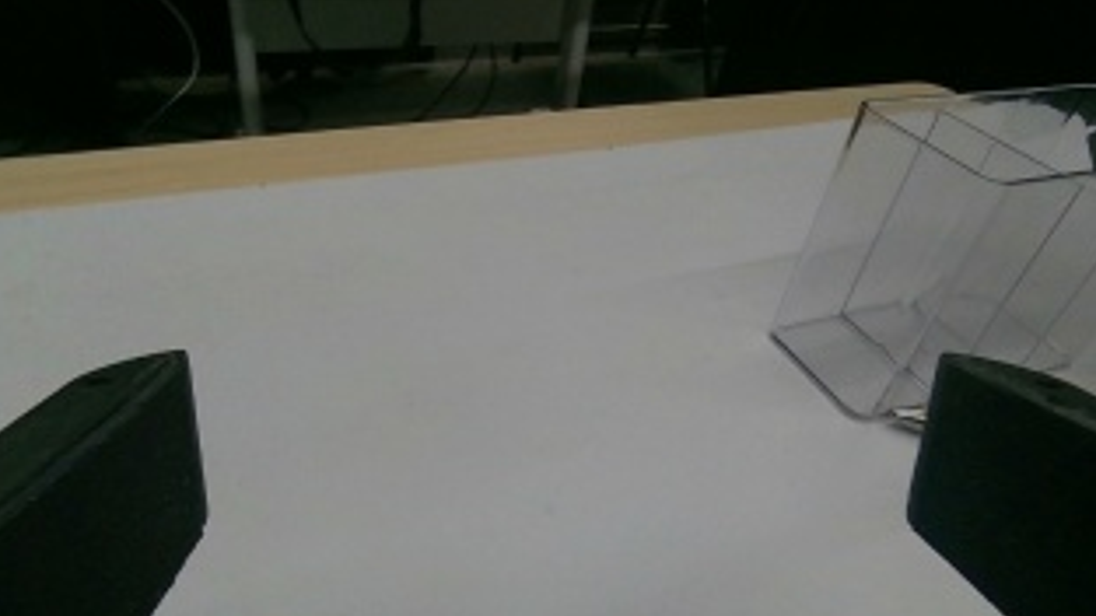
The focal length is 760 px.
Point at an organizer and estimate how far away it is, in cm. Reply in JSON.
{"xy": [999, 218], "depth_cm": 23.6}
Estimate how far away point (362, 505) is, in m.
0.240
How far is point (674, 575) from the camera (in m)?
0.233
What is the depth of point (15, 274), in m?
0.308
